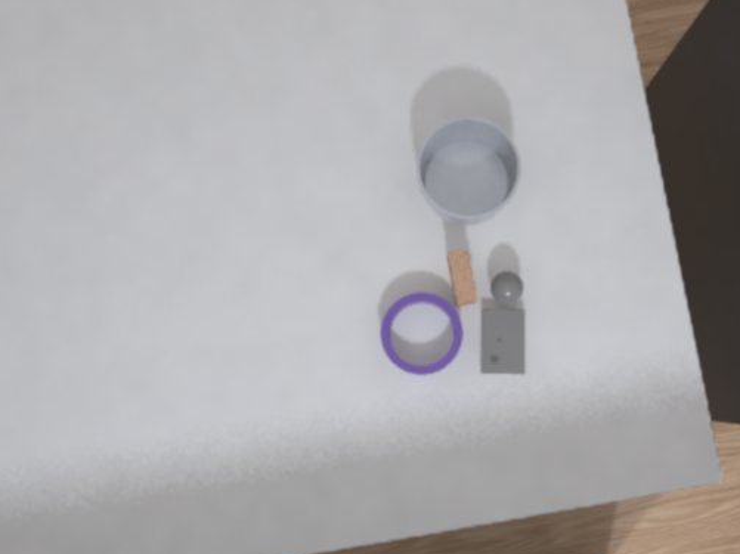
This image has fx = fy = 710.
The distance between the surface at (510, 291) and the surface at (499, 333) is 2.1 inches.
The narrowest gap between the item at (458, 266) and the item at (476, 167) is 1.2 inches.
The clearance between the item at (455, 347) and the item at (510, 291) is 1.8 inches.
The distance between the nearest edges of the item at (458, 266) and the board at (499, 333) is 0.4 inches.
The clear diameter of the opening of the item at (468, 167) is 4.4 inches.
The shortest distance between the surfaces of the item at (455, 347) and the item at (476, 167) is 3.5 inches.
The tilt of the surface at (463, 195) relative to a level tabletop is 0°.
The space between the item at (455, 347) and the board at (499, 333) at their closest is 0.9 inches.
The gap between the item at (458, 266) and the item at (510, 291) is 0.7 inches.
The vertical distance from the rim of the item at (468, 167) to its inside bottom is 2.2 inches.
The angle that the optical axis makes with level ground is 80°.
